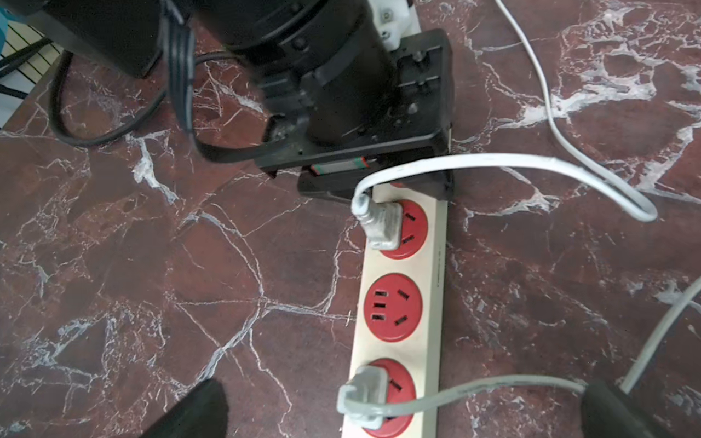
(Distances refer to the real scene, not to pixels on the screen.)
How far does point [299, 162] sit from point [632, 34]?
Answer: 10.7 inches
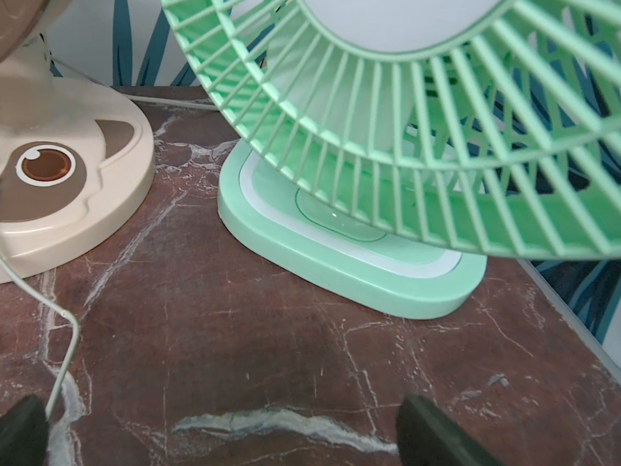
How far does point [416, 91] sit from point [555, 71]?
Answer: 1.2 inches
